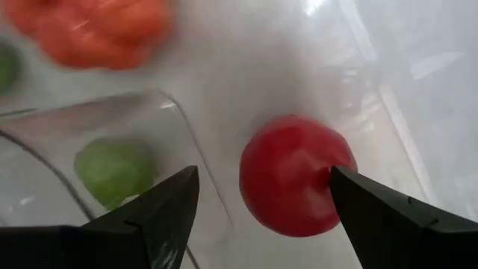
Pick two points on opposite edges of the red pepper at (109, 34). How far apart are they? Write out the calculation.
Physical size ≈ 6.7 cm
Edges: (28, 34), (169, 34)
Size in the image = 169 − 28 = 141 px
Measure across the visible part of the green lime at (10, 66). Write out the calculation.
Physical size ≈ 3.2 cm
Edges: (10, 45), (10, 89)
Size in the image = 89 − 45 = 44 px
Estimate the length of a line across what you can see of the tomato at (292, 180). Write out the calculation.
Physical size ≈ 6.0 cm
Edges: (276, 231), (313, 120)
Size in the image = √((313 − 276)² + (231 − 120)²) = 117 px
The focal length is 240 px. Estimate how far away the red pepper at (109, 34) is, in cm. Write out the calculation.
Depth = focal length × physical size ÷ size in the image = 240 × 6.7 ÷ 141 = 11.4 cm
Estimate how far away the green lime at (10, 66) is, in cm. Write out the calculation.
Depth = focal length × physical size ÷ size in the image = 240 × 3.2 ÷ 44 = 17.5 cm
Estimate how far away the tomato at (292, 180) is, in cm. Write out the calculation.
Depth = focal length × physical size ÷ size in the image = 240 × 6.0 ÷ 117 = 12.3 cm
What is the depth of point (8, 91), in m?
0.18
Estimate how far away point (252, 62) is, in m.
0.15
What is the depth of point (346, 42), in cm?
13.8
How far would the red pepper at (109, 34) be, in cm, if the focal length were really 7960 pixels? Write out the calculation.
Depth = focal length × physical size ÷ size in the image = 7960 × 6.7 ÷ 141 = 378.2 cm
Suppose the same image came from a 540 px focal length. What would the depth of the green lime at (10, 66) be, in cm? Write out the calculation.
Depth = focal length × physical size ÷ size in the image = 540 × 3.2 ÷ 44 = 39.3 cm
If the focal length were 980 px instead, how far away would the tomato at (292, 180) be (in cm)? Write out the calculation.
Depth = focal length × physical size ÷ size in the image = 980 × 6.0 ÷ 117 = 50.3 cm
